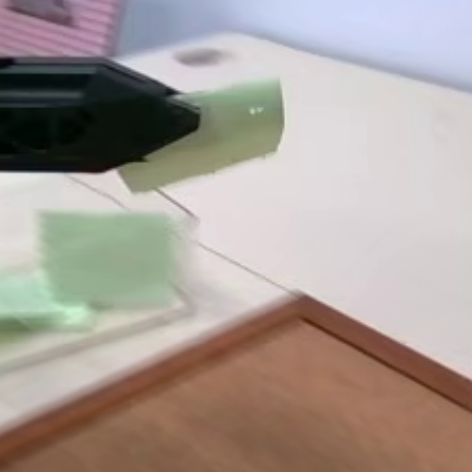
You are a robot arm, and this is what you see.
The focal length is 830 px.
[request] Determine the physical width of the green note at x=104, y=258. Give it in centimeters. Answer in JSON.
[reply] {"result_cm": 7.1}
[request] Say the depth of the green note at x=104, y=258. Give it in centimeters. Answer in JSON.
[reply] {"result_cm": 43.5}
